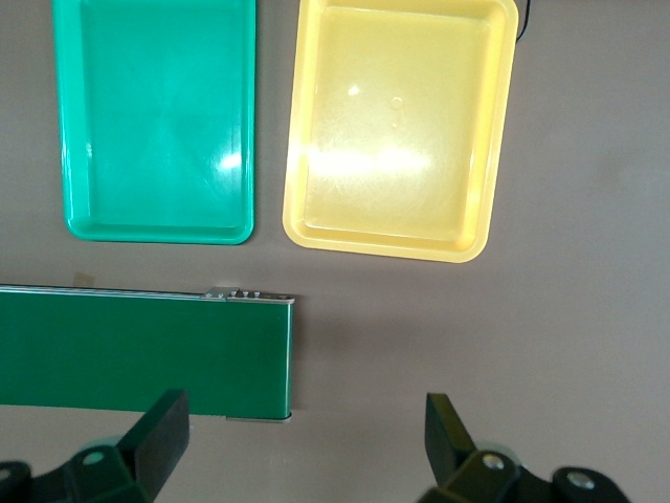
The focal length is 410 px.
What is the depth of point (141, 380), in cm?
51.0
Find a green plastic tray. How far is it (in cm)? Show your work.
Position in the image: (154, 73)
Edge pixels: (60, 122), (252, 122)
Apparent span = 252 − 60 = 192 px
True span ≈ 24.9 cm
Depth = focal length × true span ÷ apparent span = 410 × 24.9 ÷ 192 = 53.2 cm
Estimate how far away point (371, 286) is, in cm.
55.8
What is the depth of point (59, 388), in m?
0.51
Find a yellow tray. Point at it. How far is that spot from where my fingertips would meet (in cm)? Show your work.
Where the fingertips would meet: at (310, 401), depth ≈ 16.4 cm
Yellow tray: at (401, 84), depth ≈ 52.3 cm
Ahead = object depth − fingertip depth = 52.3 − 16.4 = 35.9 cm
Right of the fingertips ≈ 9.3 cm
Down from the fingertips ≈ -27.9 cm
Total distance = √(ahead² + right² + down²) = √(35.9² + 9.3² + (-27.9)²) = 46.4 cm
